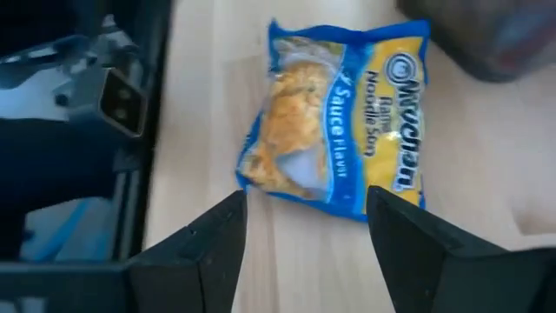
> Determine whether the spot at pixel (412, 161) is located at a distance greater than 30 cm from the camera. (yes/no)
No.
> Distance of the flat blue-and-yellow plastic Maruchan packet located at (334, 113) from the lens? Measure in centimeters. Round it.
15 cm.
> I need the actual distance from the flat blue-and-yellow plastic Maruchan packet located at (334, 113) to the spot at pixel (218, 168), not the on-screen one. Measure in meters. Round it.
0.09 m.
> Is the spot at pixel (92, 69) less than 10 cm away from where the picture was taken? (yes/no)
No.
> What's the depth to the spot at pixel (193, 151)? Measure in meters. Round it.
0.21 m.
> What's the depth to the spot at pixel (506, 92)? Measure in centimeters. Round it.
18 cm.
